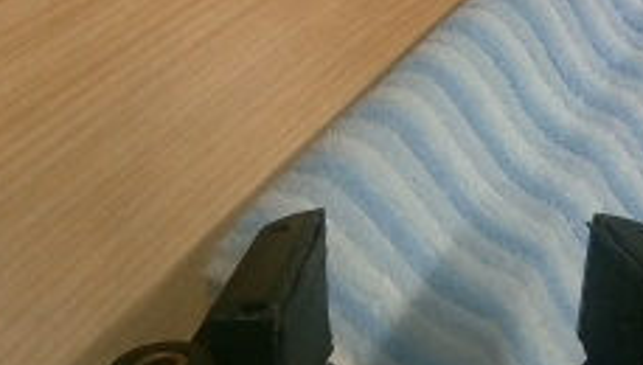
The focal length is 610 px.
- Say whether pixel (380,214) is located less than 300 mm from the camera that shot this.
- Yes
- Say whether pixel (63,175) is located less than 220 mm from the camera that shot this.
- Yes
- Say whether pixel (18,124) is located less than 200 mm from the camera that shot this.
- Yes
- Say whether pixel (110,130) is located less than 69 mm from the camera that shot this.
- No
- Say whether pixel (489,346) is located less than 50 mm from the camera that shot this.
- No
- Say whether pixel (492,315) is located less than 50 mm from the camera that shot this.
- No
